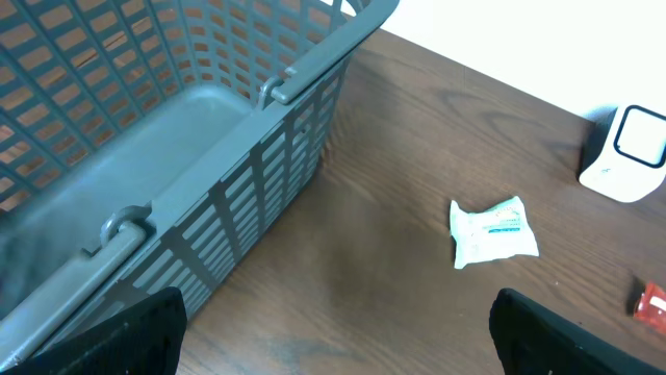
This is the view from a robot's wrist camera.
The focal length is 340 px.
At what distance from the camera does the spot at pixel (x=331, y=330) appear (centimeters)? 38.8
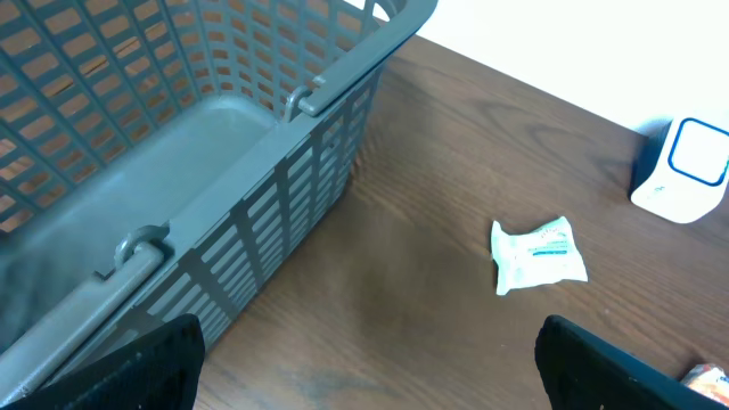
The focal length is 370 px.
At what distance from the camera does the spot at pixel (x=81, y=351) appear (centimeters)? 13.0
